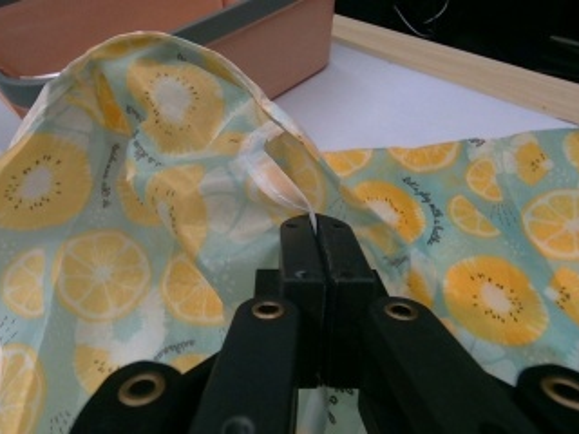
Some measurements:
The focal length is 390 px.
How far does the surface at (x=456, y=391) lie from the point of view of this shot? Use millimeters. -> The surface at (x=456, y=391) sits about 52 mm away.
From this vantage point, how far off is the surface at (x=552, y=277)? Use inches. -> 7.8 in, roughly.
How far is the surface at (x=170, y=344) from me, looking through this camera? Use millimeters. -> 178 mm.
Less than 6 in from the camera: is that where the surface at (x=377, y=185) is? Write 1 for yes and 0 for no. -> 0
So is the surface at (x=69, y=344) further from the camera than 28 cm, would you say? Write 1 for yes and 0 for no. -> 0
